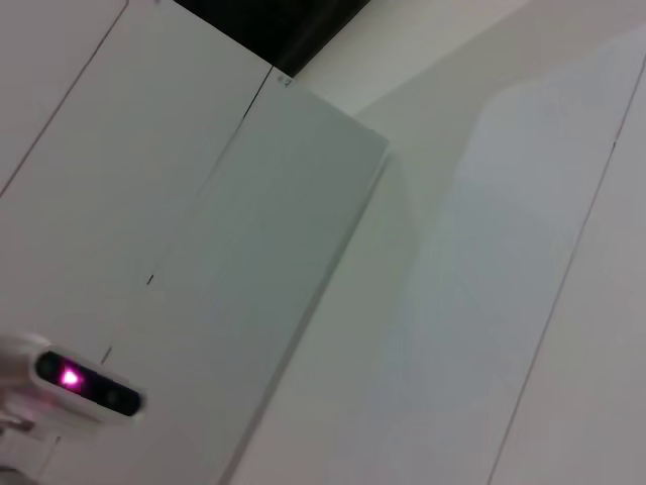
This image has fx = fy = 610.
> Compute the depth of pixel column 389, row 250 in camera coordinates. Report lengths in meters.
Estimated at 1.205m.
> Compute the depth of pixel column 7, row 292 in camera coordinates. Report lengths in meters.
Estimated at 1.243m.
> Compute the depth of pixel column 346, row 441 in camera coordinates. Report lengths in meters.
Estimated at 1.003m.
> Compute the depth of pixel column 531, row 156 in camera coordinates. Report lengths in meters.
Estimated at 0.936m.
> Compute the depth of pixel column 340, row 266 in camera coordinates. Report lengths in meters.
Estimated at 1.394m.
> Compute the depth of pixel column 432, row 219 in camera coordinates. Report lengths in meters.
Estimated at 1.106m.
